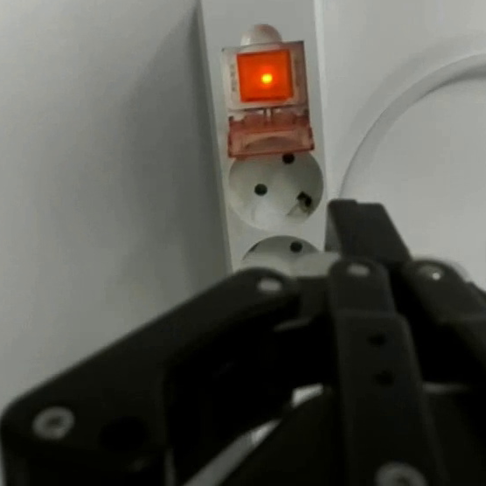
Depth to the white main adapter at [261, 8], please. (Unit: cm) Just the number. 26.6
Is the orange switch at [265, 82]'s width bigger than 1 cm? Yes
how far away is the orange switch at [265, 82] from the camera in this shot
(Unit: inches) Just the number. 10.8
